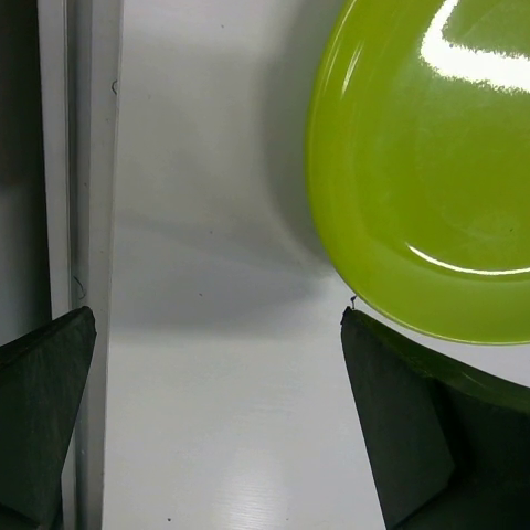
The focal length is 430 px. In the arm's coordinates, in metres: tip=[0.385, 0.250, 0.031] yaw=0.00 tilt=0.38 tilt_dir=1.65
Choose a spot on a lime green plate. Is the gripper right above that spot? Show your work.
Lime green plate: pixel (446, 146)
Going straight down, the gripper lands at: (219, 290)
Offset right in the image: about 0.072 m
Offset up in the image: about 0.056 m
Image right, in the arm's axes = (cos(yaw), sin(yaw)) = (cos(0.00), sin(0.00)) = (1.000, 0.000)
Image up, in the arm's axes = (-sin(yaw), cos(yaw)) = (0.000, 1.000)
Move = offset right * image right + offset up * image up = 0.072 * (1.000, 0.000) + 0.056 * (0.000, 1.000) = (0.072, 0.056) m
Target = tip + move = (0.385, 0.250) + (0.072, 0.056) = (0.457, 0.306) m
Distance to move = sqrt(0.072^2 + 0.056^2) = 0.091 m
Lined up (within 0.02 m)? 0.091 >= 0.02, so no
